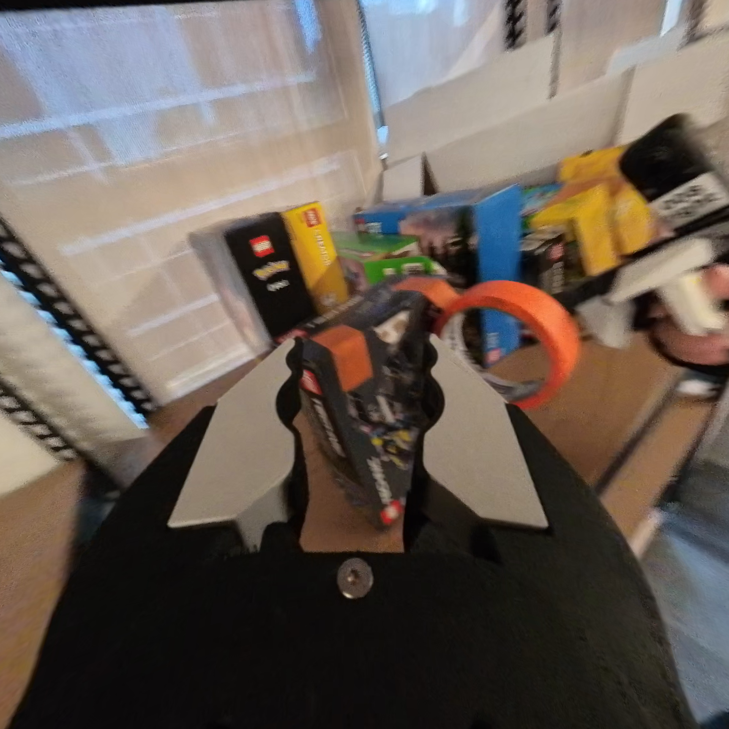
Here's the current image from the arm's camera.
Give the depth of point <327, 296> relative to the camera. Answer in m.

Point <327, 296> sits about 0.446 meters away.

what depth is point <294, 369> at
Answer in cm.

Its depth is about 11.2 centimeters.

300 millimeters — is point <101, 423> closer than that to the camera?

Nope

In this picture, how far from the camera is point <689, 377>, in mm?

It's 998 millimeters away.

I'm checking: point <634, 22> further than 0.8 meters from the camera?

Yep

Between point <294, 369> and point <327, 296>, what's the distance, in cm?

They're about 35.1 centimeters apart.

